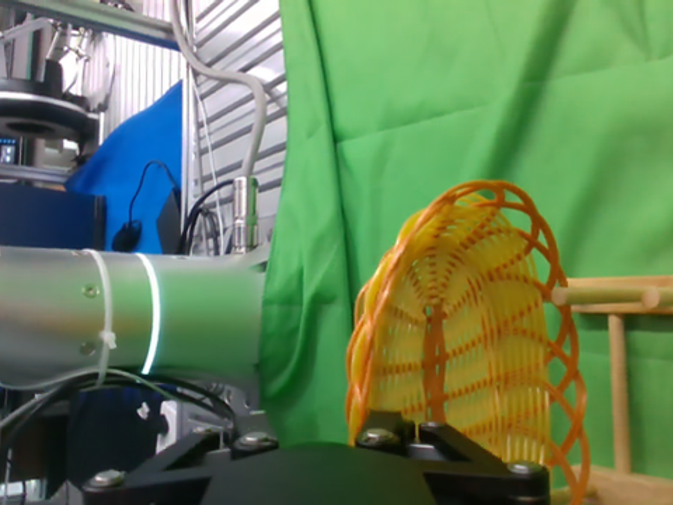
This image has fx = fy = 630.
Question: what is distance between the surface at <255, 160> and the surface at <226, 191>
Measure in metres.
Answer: That's roughly 0.120 m.

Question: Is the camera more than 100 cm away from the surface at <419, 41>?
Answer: no

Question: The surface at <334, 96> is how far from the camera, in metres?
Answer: I'd say 0.642 m.

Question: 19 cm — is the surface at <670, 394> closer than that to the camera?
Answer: no

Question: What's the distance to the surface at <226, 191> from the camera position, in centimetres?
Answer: 81.8 cm.

